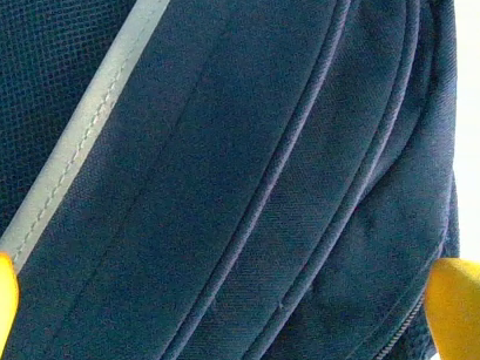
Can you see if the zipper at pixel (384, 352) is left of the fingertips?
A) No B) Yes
A

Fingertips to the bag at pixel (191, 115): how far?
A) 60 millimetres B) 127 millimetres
A

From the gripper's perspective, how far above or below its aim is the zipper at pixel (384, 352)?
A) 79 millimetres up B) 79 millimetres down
B

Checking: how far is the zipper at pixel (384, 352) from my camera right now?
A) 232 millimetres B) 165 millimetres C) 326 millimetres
B

